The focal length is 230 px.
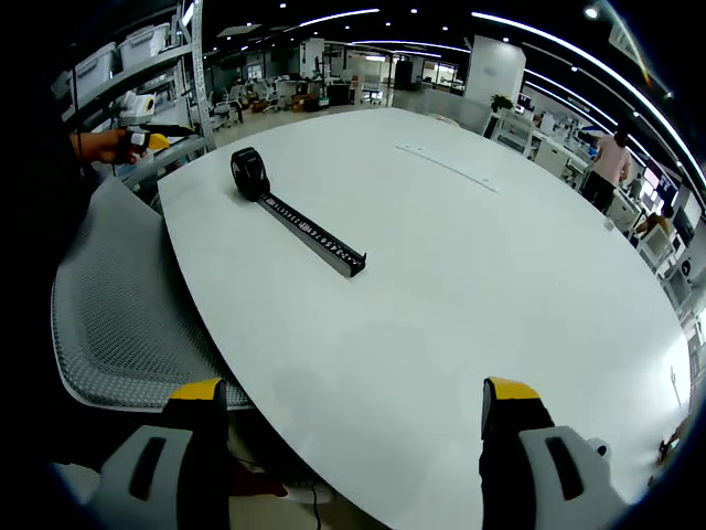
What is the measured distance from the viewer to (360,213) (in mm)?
353

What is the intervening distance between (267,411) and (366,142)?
63.8cm

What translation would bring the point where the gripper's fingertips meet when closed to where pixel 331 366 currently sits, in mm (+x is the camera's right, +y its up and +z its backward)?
(-27, -25, -80)

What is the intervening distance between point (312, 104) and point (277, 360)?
4.97m

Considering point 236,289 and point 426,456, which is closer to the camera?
point 426,456

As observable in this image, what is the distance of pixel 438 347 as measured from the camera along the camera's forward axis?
220mm

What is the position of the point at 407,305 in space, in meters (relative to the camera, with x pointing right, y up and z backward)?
(0.057, -0.035, -0.252)

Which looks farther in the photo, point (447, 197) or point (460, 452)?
point (447, 197)

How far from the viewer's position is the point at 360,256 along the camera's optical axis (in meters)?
0.27

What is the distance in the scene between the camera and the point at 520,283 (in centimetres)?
28.0

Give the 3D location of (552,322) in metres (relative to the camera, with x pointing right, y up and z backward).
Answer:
(0.276, -0.070, -0.237)

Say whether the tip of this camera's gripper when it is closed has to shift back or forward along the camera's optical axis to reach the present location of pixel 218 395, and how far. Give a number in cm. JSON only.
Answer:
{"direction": "back", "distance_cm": 4.1}

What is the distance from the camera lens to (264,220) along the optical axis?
13.22 inches

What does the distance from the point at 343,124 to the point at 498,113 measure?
2.65 metres

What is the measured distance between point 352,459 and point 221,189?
1.638 ft

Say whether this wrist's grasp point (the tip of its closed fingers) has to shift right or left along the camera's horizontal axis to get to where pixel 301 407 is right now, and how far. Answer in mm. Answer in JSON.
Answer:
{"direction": "left", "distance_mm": 52}

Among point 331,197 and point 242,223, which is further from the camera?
point 331,197

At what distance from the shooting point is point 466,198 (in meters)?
0.41

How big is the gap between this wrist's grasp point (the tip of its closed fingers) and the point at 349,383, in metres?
0.08

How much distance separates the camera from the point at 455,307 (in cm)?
25.2

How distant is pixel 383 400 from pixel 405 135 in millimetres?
745

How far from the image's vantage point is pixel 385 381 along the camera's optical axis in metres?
0.20

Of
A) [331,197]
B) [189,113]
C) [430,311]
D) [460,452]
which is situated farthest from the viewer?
[189,113]

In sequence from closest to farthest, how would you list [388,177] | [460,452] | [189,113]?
[460,452] < [388,177] < [189,113]

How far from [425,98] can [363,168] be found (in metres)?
1.08

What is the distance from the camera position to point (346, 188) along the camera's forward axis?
0.40 meters

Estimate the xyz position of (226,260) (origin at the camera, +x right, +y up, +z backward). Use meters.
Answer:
(-0.175, 0.018, -0.282)
